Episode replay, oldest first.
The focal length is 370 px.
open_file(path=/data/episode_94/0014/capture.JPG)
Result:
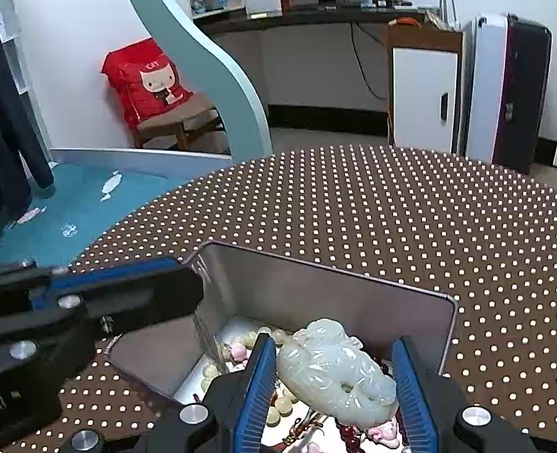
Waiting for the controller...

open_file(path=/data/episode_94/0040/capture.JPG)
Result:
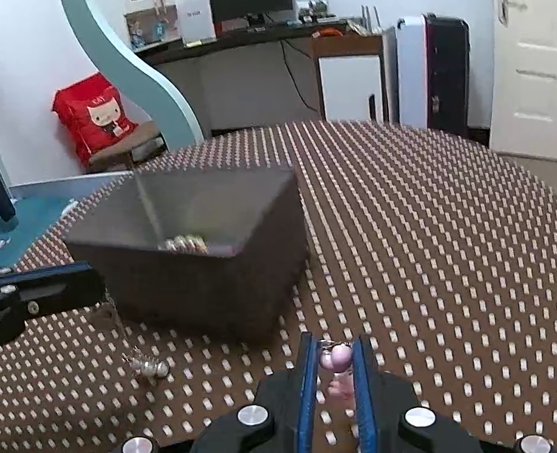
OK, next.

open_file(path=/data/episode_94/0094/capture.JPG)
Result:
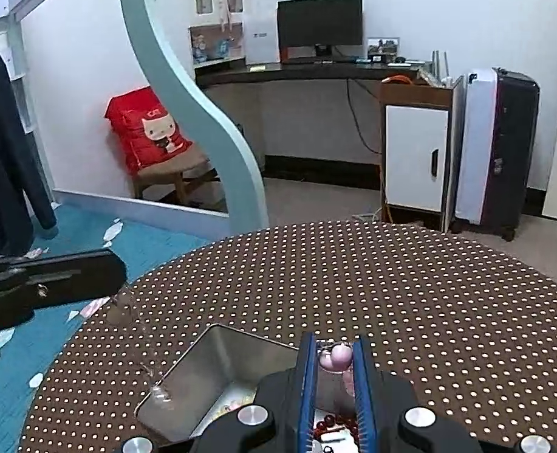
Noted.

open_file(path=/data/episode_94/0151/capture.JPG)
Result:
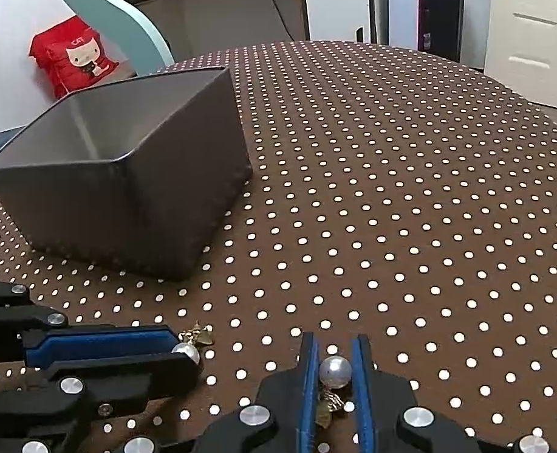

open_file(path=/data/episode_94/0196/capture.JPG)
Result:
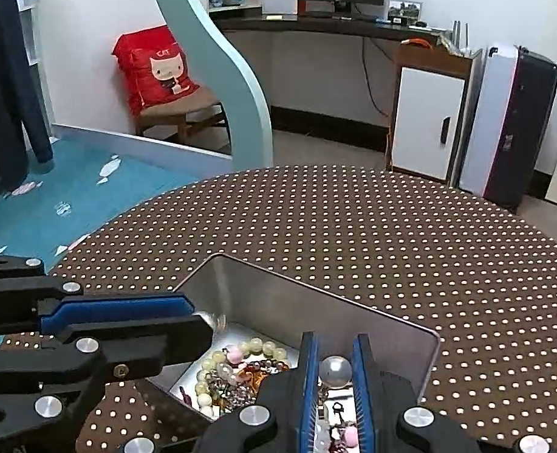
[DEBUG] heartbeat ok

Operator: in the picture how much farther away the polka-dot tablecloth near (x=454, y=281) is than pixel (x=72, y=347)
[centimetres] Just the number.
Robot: 20.2
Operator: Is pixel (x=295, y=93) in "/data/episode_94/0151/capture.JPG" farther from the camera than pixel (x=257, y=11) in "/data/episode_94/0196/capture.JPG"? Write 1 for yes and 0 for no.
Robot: 0
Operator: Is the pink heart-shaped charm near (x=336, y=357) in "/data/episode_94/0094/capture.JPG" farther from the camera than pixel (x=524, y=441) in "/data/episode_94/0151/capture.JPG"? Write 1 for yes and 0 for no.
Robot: 1
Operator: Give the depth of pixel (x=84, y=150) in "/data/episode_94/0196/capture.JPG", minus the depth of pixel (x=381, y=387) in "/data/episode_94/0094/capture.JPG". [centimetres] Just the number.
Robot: 118.3
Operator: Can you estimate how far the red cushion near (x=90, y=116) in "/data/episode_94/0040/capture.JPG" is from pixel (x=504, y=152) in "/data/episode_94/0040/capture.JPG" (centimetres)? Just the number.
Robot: 228.5
